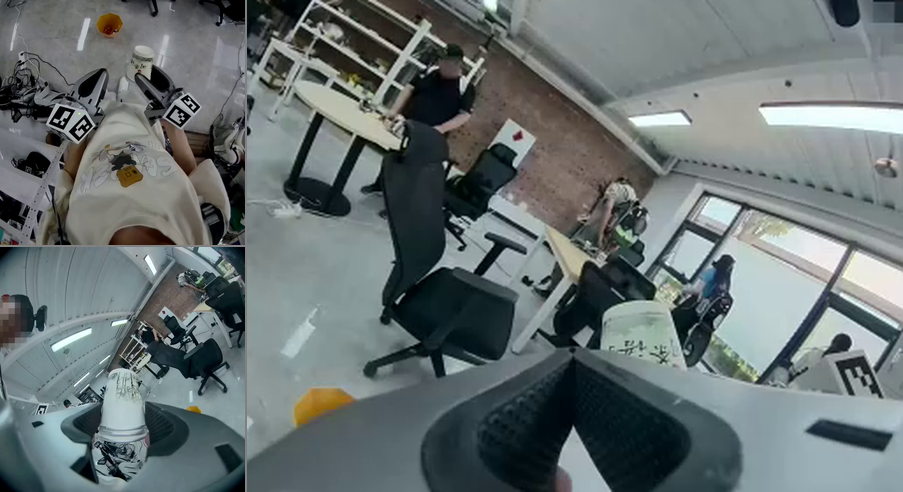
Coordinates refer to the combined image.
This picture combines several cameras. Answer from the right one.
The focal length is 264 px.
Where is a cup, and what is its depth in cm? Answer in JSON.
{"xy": [640, 332], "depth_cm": 16.7}
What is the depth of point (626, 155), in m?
5.237
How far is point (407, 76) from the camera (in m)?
3.448
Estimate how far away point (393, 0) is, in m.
3.167
